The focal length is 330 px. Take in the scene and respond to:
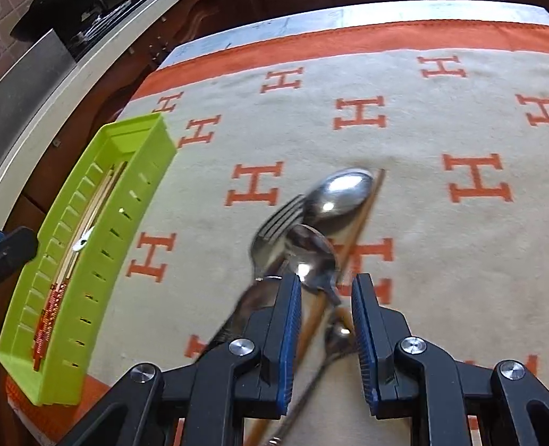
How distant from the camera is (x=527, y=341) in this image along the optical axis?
5.22 inches

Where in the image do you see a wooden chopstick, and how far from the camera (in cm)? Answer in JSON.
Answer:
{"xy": [354, 232], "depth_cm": 21.1}

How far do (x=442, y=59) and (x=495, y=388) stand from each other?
0.33 metres

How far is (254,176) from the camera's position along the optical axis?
273 mm

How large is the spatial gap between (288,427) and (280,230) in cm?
12.6

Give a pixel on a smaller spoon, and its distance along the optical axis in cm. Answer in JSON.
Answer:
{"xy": [310, 255], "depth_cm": 20.0}

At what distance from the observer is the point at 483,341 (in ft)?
0.47

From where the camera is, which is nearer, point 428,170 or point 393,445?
point 393,445

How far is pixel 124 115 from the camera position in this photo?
0.45 meters

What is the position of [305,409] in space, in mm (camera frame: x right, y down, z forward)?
(14, 106, 164)

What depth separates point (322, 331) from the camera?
0.18 m

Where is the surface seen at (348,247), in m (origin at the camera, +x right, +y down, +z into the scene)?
(0.048, 0.016, 0.207)

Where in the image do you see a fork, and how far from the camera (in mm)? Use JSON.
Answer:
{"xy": [276, 228], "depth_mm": 221}

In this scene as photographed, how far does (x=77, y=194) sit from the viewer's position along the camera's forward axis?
1.075 feet

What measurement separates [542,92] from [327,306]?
0.909 feet

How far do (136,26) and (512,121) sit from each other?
2.033ft

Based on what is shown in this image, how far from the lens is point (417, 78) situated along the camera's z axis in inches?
10.69

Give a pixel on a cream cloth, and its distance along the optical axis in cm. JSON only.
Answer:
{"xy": [496, 105], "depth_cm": 22.2}

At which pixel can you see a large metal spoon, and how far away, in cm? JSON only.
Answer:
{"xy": [342, 193], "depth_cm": 22.8}

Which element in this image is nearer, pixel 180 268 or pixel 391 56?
pixel 180 268

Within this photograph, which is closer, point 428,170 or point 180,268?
point 428,170

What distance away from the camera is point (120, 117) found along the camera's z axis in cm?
45.6
